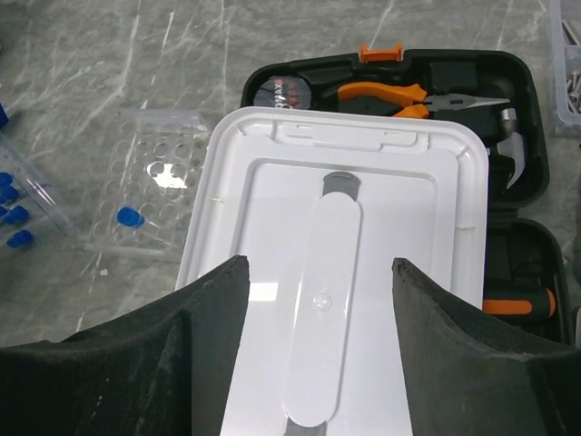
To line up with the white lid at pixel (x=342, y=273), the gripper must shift right.
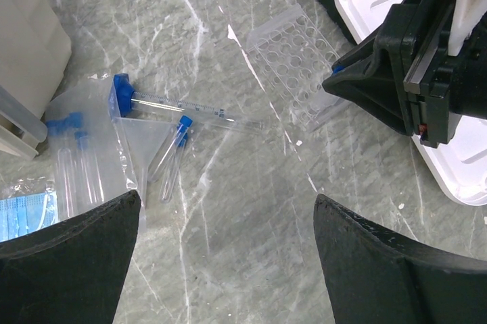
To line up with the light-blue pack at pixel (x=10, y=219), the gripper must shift left.
